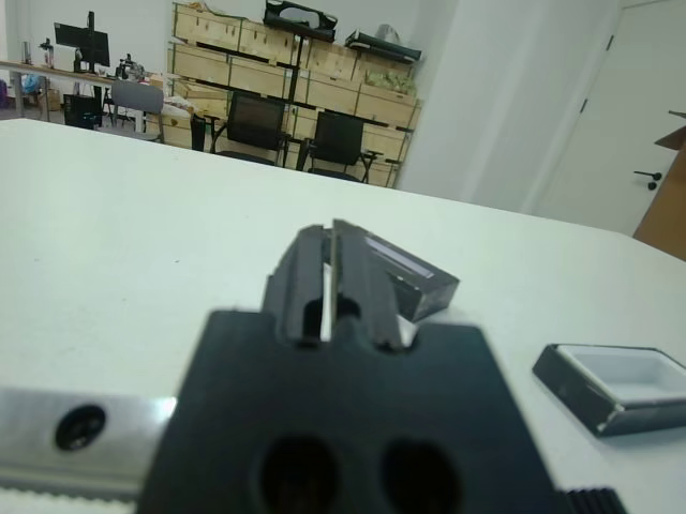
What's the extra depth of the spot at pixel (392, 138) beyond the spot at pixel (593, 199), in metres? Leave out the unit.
0.77
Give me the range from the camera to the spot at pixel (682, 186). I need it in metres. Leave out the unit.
1.60
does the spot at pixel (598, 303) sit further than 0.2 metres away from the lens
Yes
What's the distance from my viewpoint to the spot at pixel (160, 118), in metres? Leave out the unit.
2.38
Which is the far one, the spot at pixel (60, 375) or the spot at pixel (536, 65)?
spot at pixel (536, 65)
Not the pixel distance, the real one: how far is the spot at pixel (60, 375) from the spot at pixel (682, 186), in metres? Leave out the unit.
2.53
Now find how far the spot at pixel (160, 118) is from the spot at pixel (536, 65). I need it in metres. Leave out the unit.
2.89
